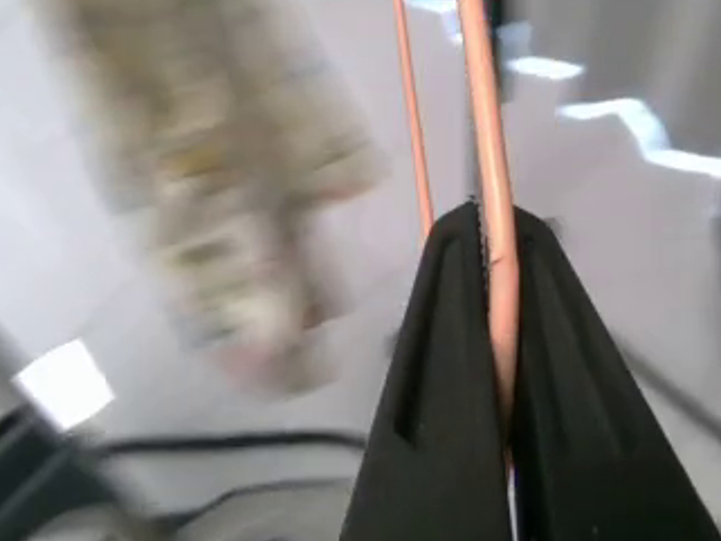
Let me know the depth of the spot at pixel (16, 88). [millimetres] 1761 mm.
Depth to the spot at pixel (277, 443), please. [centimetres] 121 cm.
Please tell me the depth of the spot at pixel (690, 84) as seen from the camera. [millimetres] 1370 mm.
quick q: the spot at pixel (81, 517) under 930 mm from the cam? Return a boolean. True
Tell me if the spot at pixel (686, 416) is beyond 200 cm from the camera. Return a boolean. False
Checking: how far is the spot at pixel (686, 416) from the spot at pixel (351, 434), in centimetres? 55 cm.
